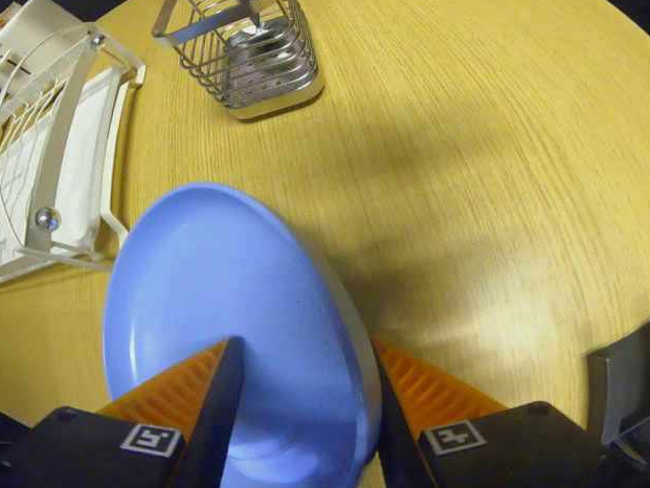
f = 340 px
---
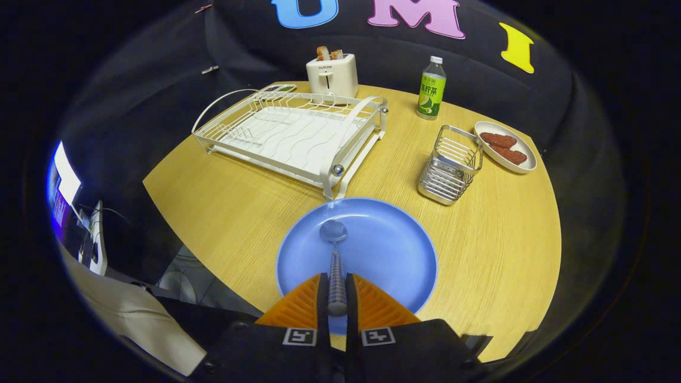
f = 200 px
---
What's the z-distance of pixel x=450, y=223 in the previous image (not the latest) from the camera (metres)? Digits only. 0.165
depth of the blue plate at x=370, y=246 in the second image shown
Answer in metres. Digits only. 0.251
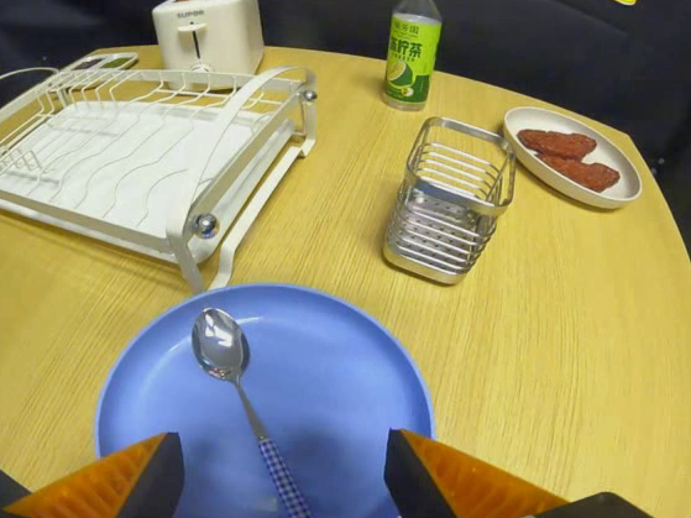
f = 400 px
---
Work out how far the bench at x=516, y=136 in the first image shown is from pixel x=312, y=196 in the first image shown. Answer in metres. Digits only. 0.125
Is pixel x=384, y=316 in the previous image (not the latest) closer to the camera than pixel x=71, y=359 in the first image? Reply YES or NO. YES
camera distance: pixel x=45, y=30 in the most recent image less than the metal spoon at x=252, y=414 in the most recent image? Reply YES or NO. NO
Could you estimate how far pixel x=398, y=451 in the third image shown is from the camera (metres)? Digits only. 0.129
